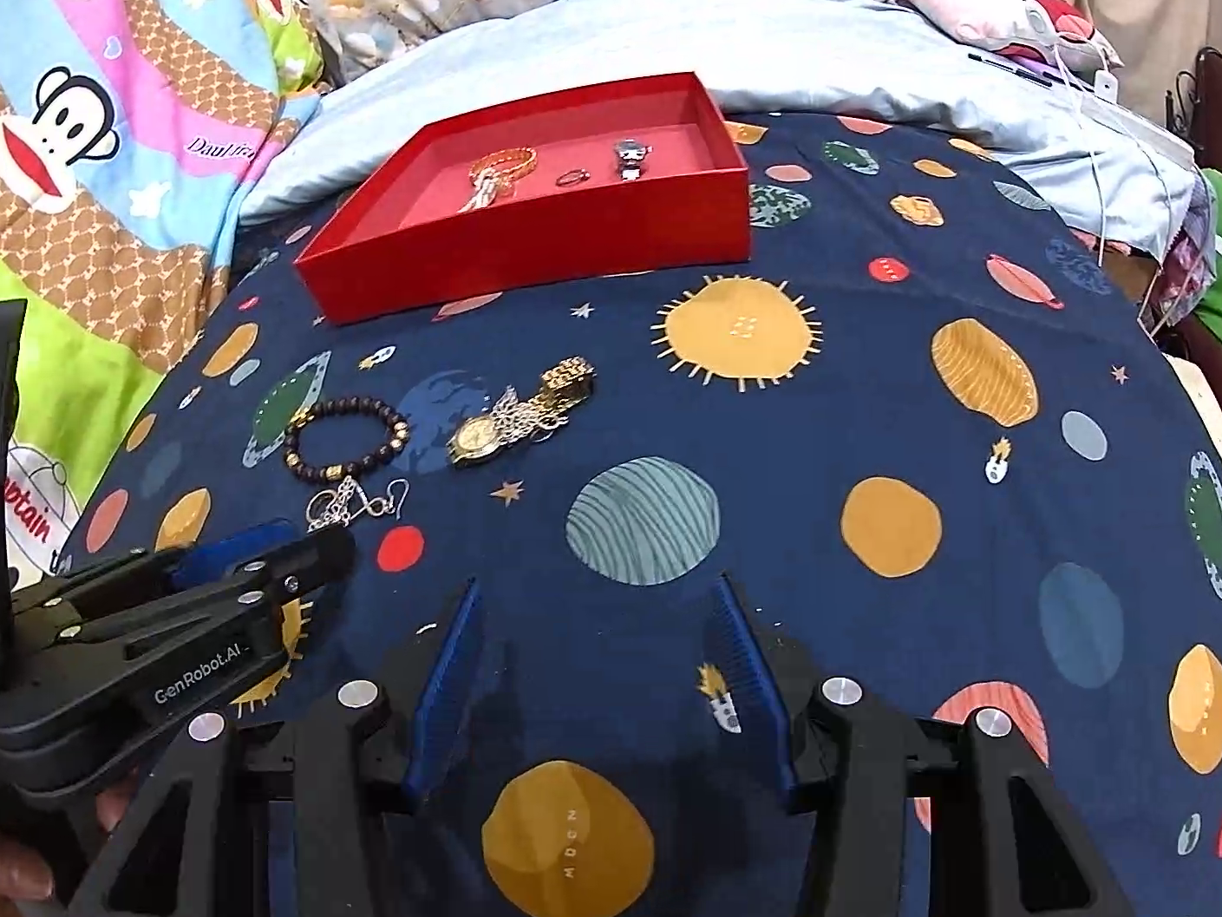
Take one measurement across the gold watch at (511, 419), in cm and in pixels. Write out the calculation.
Real span ~ 6.2 cm
Edge pixels: (448, 451), (592, 380)
Span in pixels = sqrt((592 - 448)**2 + (451 - 380)**2) = 161 px
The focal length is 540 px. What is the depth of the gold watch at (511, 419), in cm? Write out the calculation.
Depth = focal length * real span / span in pixels = 540 * 6.2 / 161 = 20.8 cm
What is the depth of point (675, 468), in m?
0.18
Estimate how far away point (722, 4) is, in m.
0.70
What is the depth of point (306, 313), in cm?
31.4
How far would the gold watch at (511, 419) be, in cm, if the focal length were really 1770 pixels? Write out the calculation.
Depth = focal length * real span / span in pixels = 1770 * 6.2 / 161 = 68.2 cm
